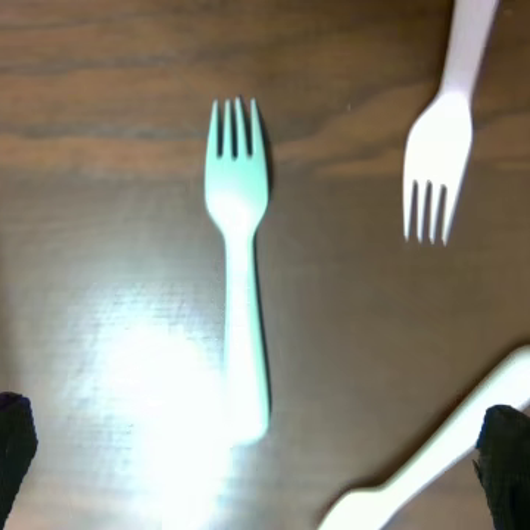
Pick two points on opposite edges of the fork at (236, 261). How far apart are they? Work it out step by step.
Actual size: about 16.5 cm
Opposite edges: (235, 99), (238, 442)
Apparent size = sqrt((238 - 235)^2 + (442 - 99)^2) = 343 px
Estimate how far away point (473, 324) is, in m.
0.22
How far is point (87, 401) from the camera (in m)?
0.24
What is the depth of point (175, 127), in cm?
20.1
